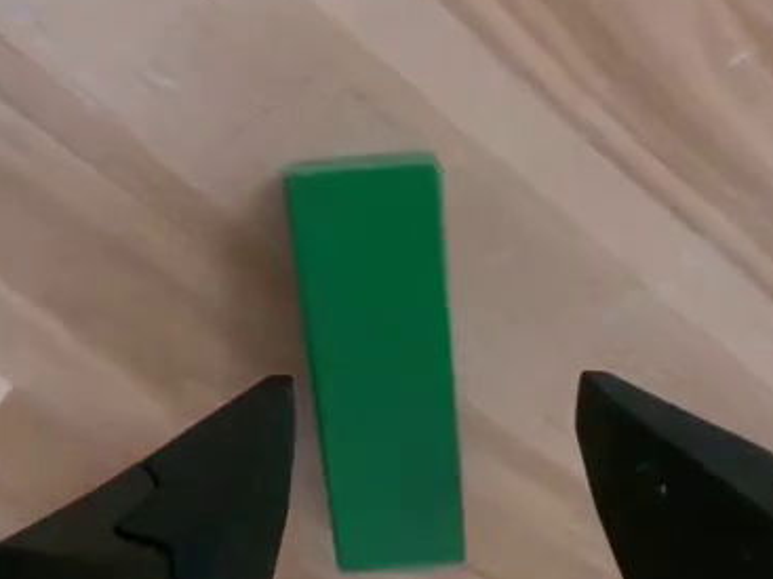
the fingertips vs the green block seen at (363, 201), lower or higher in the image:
lower
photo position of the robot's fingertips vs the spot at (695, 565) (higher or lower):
higher
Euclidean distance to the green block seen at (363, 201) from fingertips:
3.4 cm
